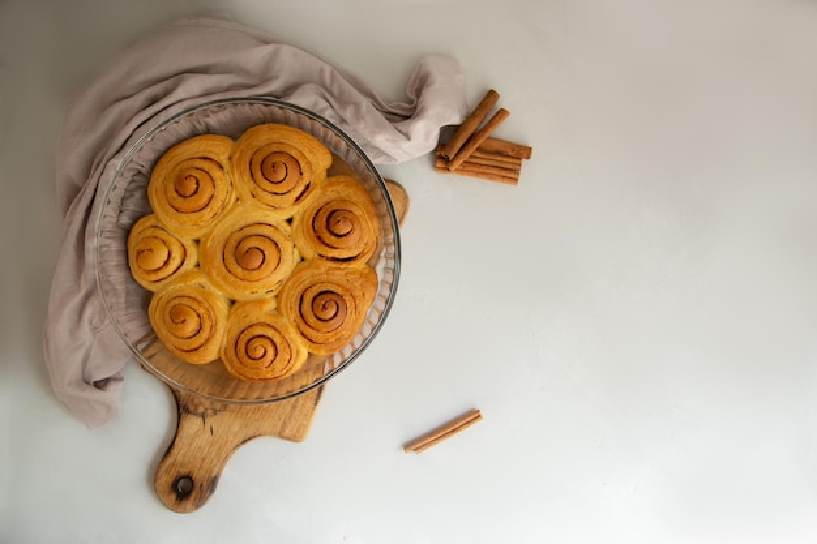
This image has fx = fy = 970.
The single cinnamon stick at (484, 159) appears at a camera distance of ninety-five centimetres.
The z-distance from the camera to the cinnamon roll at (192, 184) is eighty-two centimetres.
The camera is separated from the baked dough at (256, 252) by eighty-two centimetres.
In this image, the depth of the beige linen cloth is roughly eighty-nine centimetres.
